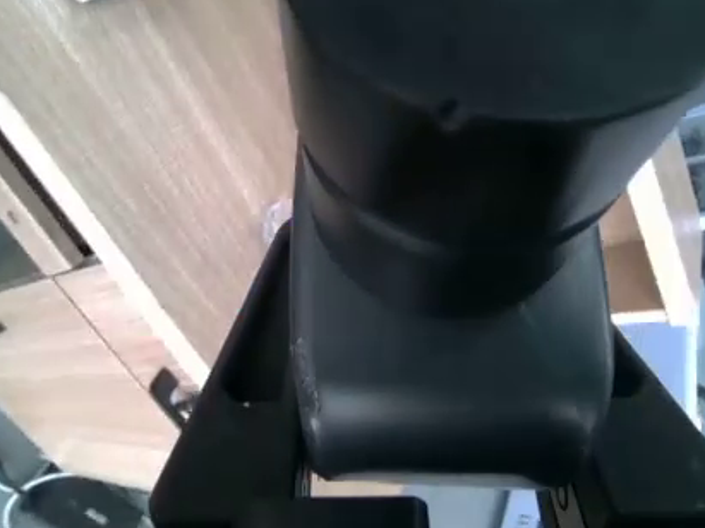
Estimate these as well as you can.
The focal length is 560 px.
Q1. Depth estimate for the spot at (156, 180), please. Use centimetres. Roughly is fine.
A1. 43 cm

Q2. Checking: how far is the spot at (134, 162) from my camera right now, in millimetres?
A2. 412 mm

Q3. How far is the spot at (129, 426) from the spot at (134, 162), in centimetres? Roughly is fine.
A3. 34 cm

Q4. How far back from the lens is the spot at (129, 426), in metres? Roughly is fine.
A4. 0.62 m

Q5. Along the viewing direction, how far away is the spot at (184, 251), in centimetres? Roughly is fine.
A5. 44 cm

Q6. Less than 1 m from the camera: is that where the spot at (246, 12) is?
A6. Yep

